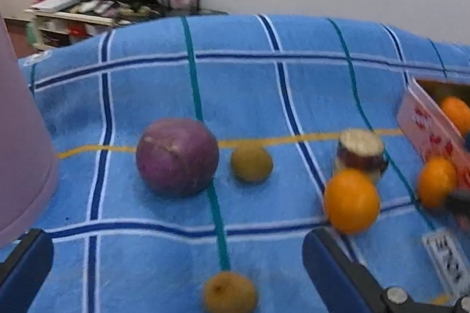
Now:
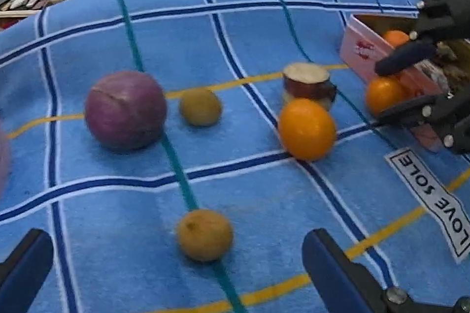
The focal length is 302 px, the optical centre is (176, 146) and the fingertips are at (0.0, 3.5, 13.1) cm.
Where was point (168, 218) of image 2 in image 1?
[199, 273]
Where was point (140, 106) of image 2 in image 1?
[190, 158]
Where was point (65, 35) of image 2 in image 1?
[127, 64]
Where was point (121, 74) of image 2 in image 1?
[177, 122]
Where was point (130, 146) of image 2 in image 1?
[176, 193]
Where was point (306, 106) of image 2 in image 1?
[355, 178]
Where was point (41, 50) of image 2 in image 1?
[102, 75]
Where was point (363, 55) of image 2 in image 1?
[420, 124]
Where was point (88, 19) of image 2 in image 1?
[153, 51]
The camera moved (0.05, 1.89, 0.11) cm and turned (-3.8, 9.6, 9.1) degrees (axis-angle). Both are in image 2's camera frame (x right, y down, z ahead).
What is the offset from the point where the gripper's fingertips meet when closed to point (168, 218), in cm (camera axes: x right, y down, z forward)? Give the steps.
Match in image 1: (199, 273)
Lens distortion: too large to triangulate
Depth ≈ 15.6 cm
Right of the camera = (x - centre x) × depth / focal length = (168 - 176) × 15.6 / 302 = -0.4 cm
Down from the camera = (y - centre y) × depth / focal length = (218 - 146) × 15.6 / 302 = 3.7 cm
Offset = (right, down, depth) - fingertips = (-0.4, 3.7, 15.6) - (0.0, 3.5, 13.1) = (-0.4, 0.2, 2.5) cm
Between the fingers? no
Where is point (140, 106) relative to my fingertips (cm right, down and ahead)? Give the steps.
Match in image 1: (190, 158)
Lens distortion: small
Corrected for the turn = (190, 158) rotated by (3.8, -9.6, -9.1) degrees = (140, 140)
Shift in y = 140 - 106 = 34 px
Pixels from centre = 140 - 146 = -6 px
Depth = (focal length × move down - pixels from centre × move ahead) / shift = (302 × 1.89 - (-6) × 0.11) / 34 = (570.78 - (-0.66)) / 34 = 571.44 / 34 = 16.8 cm
Right of the camera = (x - centre x) × depth / focal length = (140 - 176) × 16.8 / 302 = -2.0 cm
Down from the camera = (y - centre y) × depth / focal length = (106 - 146) × 16.8 / 302 = -2.2 cm
Offset = (right, down, depth) - fingertips = (-2.0, -2.2, 16.8) - (0.0, 3.5, 13.1) = (-2.0, -5.7, 3.7) cm
Between the fingers? no
